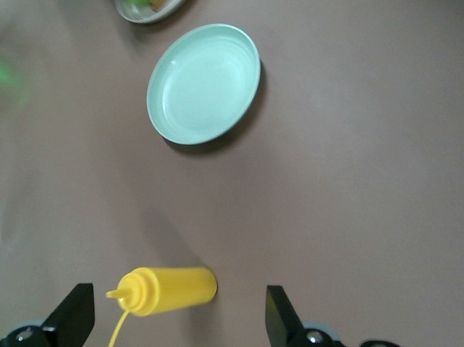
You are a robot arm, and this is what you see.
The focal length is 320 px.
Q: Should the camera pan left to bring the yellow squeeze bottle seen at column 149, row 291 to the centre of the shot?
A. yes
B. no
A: A
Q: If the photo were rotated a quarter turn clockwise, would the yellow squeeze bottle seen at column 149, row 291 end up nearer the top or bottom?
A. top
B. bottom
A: A
